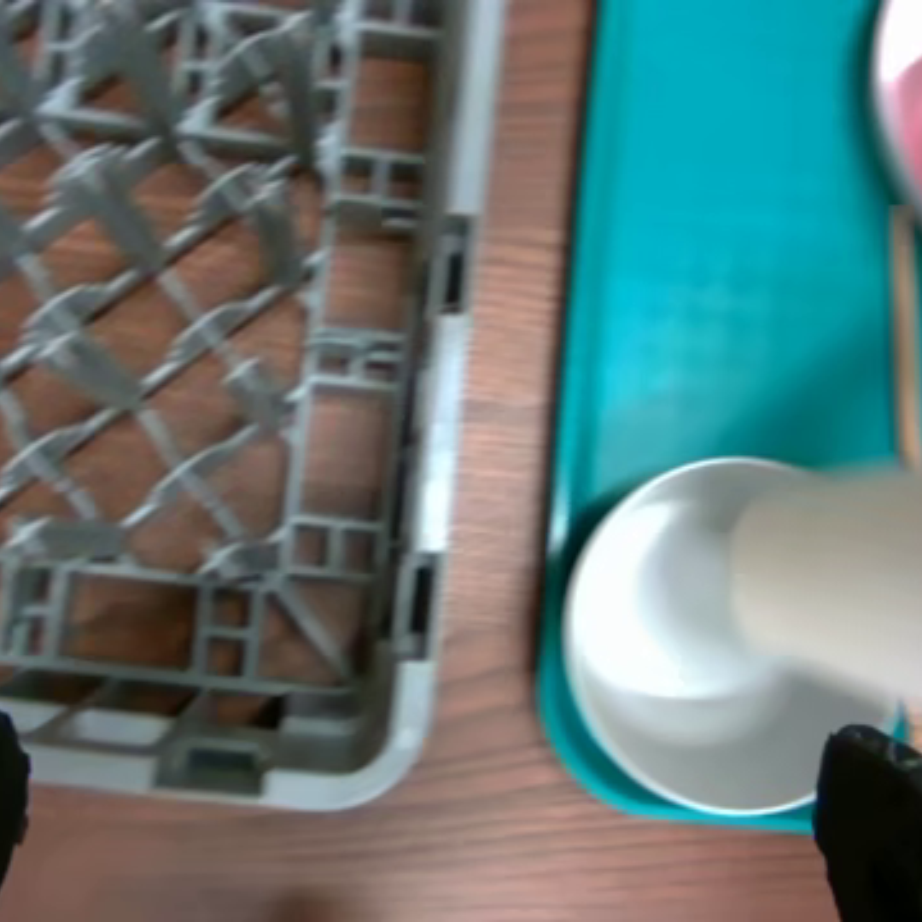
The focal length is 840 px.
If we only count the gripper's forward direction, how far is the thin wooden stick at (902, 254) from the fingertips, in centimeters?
27.7 centimeters
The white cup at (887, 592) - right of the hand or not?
yes
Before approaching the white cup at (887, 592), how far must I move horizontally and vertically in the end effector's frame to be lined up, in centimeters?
right by 12.2 centimeters / down by 5.4 centimeters
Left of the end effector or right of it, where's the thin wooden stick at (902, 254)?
right
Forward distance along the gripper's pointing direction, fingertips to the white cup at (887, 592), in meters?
0.110 meters
